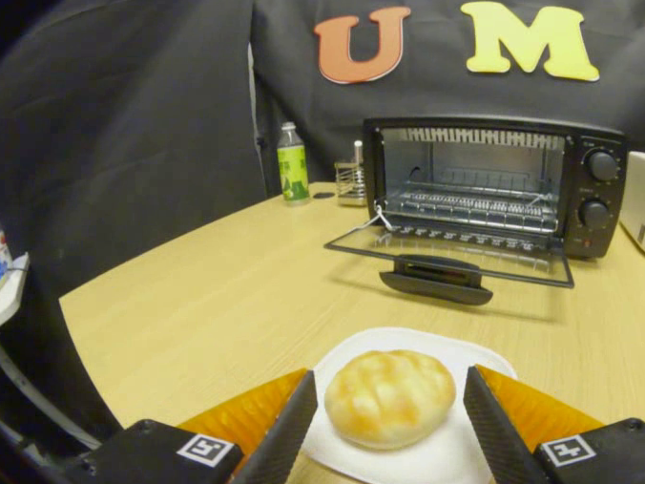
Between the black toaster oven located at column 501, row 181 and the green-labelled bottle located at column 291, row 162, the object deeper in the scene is the green-labelled bottle.
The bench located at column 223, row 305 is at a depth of 35.5 cm.
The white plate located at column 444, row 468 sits 12.0 cm from the camera.
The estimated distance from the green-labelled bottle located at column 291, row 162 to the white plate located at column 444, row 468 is 63.8 cm.
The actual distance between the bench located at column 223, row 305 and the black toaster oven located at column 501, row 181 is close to 50.9 cm.
